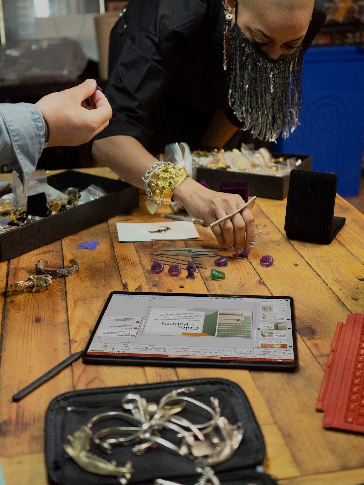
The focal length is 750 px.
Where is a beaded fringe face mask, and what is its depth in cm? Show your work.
Position in the image: (263, 86)
Endpoints: (234, 24), (286, 136)
Span in the image = sqrt((286 - 234)^2 + (136 - 24)^2) = 123 px
Real span: about 25.9 cm
Depth = focal length * real span / span in the image = 750 * 25.9 / 123 = 157.9 cm
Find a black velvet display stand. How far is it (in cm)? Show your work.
Position in the image: (312, 207)
Endpoints: (310, 171), (313, 241)
Span in the image = sqrt((313 - 310)^2 + (241 - 171)^2) = 70 px
Real span: about 12.8 cm
Depth = focal length * real span / span in the image = 750 * 12.8 / 70 = 137.1 cm
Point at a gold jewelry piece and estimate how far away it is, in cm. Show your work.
Position in the image: (92, 460)
Endpoints: (67, 438), (128, 480)
Span in the image = sqrt((128 - 67)^2 + (480 - 438)^2) = 74 px
Real span: about 8.7 cm
Depth = focal length * real span / span in the image = 750 * 8.7 / 74 = 88.2 cm
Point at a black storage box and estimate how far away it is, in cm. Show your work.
Position in the image: (255, 180)
Endpoints: (197, 181), (311, 169)
Span in the image = sqrt((311 - 197)^2 + (181 - 169)^2) = 115 px
Real span: about 24.7 cm
Depth = focal length * real span / span in the image = 750 * 24.7 / 115 = 161.1 cm
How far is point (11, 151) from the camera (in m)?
1.104
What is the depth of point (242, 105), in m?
1.583
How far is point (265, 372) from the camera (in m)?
1.018
